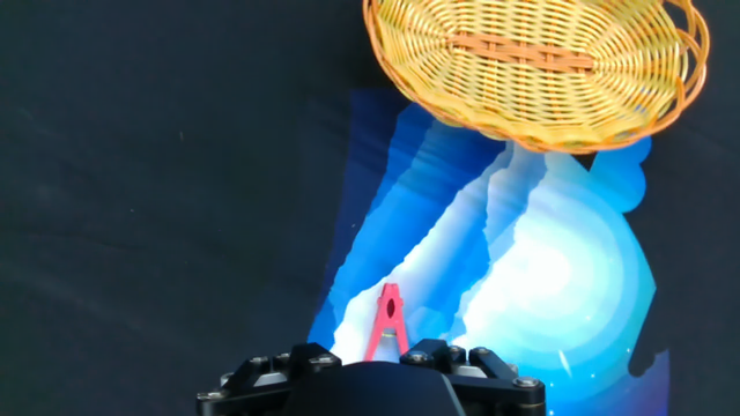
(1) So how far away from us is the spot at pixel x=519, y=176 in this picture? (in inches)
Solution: 14.1 in.
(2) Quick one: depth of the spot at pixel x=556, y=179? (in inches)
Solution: 14.2 in.
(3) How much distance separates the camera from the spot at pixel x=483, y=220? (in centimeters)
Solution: 35.3 cm.
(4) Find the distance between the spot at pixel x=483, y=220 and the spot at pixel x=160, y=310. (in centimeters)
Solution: 21.6 cm.
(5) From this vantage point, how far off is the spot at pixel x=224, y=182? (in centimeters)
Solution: 33.8 cm.
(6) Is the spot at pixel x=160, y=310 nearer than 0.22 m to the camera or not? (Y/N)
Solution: N.
